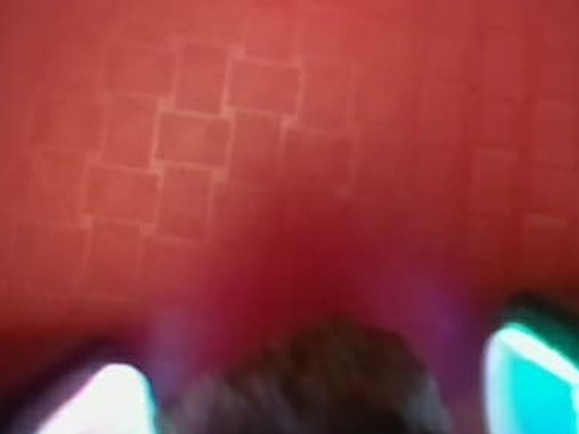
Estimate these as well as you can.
Can you tell how far pixel <292, 55> is from the camera, in centimeters? Digits only. Answer: 8.1
what depth is pixel <172, 28> at
Give it in centimeters. Digits only. Answer: 8.0
How far away does pixel <205, 339> sit from the point where this was shot, in centimeters? Digits only. Answer: 8.2
How far away from the viewer does pixel <170, 84> sit, in centimeters? Digits only. Answer: 8.1
depth from camera for pixel <404, 266>
Give it in centimeters. Digits only. Answer: 8.3
How far does pixel <172, 28> sit from pixel <157, 287>, in centimeters? Digits only. Answer: 4.2
Where along the depth axis is pixel <219, 202>, counting from the camera, in centimeters? Digits only. Answer: 8.2
